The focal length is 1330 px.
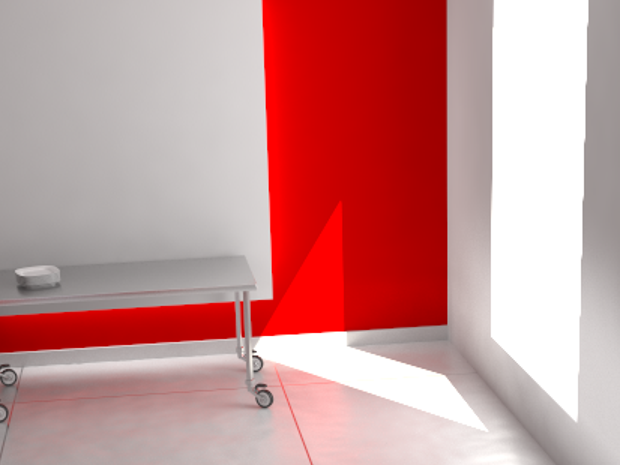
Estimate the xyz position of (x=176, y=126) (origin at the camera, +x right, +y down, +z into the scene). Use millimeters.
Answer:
(-751, -592, 7478)

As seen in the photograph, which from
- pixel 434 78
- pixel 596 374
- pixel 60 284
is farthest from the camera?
pixel 434 78

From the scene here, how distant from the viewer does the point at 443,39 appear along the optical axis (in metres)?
7.89

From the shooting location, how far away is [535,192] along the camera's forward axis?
23.3 feet

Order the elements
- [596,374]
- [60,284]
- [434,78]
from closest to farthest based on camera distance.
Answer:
1. [596,374]
2. [60,284]
3. [434,78]

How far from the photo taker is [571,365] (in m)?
6.68

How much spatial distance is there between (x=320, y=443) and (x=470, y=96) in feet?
7.05

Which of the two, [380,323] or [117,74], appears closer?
[117,74]

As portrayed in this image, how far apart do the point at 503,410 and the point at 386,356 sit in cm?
115

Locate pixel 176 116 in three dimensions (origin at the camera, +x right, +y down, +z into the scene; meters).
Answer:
(-0.75, -0.65, 7.47)

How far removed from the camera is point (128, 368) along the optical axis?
7.83 meters

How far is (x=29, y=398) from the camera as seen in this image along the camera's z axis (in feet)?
24.0

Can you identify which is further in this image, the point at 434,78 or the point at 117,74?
the point at 434,78

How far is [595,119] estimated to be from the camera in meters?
5.48

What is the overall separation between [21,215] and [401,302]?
236 cm

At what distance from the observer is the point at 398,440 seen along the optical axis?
6.55m

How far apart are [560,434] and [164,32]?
3.07 meters

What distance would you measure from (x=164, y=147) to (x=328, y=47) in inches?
44.8

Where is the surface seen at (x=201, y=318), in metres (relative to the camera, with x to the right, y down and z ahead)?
(-0.65, 0.52, 8.03)

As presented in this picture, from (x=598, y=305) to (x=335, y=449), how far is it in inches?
62.0

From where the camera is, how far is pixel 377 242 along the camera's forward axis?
8084mm

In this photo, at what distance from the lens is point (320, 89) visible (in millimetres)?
7854

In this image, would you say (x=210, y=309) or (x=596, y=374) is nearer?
(x=596, y=374)
